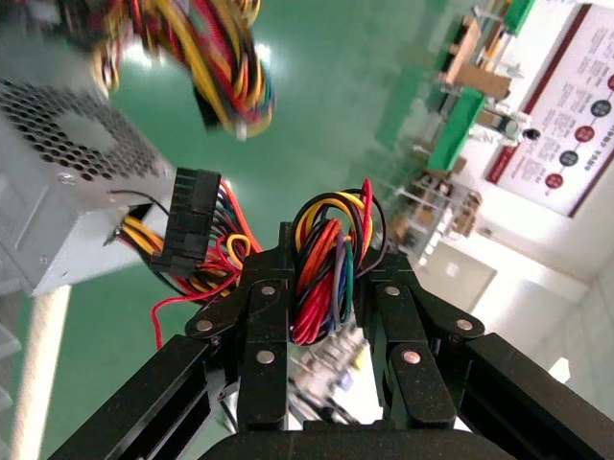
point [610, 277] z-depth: 9.0 meters.
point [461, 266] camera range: 11.1 meters.
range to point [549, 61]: 9.7 meters.
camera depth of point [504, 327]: 11.0 meters.
